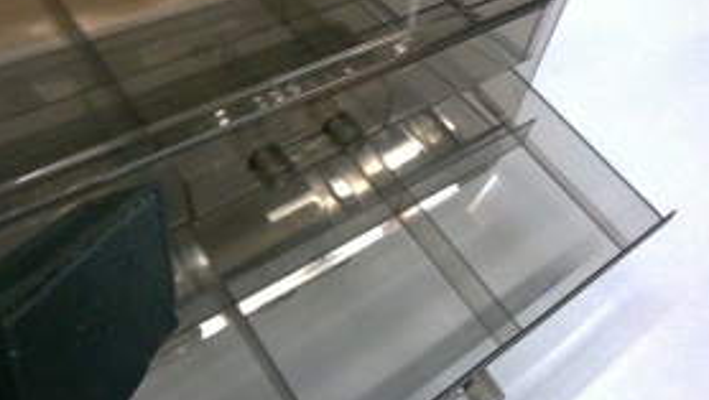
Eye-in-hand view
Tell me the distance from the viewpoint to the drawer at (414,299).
23.5 cm
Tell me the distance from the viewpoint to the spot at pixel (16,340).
5.8 cm
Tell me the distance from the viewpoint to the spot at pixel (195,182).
15.2 cm
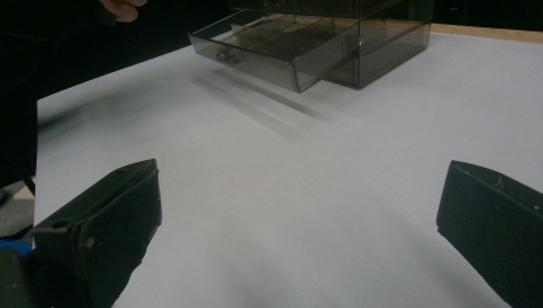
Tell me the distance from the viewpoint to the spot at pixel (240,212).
19.5 cm
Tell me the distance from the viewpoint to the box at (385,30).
29.1 cm
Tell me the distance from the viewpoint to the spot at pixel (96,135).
32.7 cm
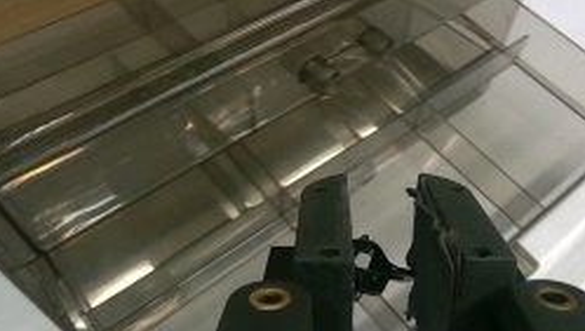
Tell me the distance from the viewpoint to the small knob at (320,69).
16.5 cm
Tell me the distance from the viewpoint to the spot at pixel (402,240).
22.7 cm
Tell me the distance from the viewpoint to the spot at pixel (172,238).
22.6 cm
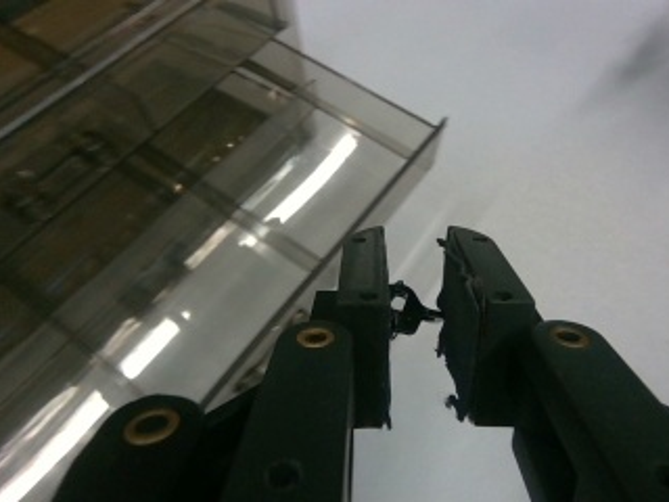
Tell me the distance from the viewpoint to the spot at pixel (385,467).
17.5 cm
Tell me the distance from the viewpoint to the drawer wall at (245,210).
24.3 cm
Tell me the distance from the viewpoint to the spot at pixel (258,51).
19.6 cm
